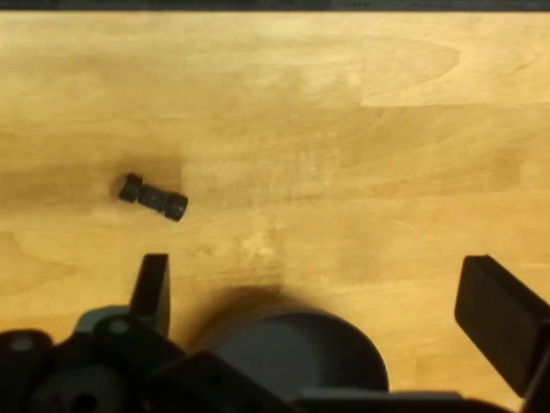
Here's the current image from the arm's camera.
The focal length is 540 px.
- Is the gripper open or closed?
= The gripper is open, with its two fingers set well apart.
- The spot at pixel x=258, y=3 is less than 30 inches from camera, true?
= No
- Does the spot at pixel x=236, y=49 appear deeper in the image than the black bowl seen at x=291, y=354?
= No
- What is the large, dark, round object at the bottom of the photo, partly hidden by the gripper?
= A dark bowl or similar round container
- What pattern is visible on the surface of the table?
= The table surface displays a light wood grain pattern.
